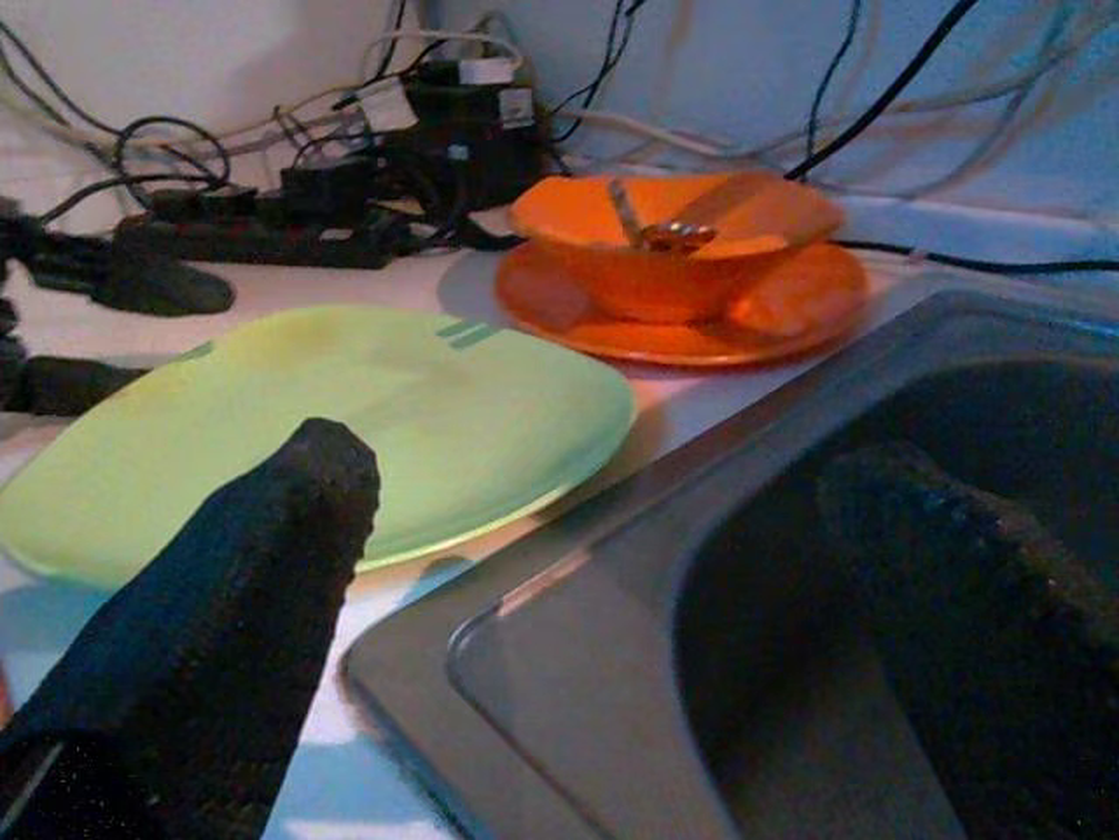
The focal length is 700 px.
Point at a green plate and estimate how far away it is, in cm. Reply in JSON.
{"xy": [486, 420], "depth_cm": 30.1}
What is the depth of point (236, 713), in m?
0.063
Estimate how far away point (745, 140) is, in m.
0.544
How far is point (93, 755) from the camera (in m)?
0.051
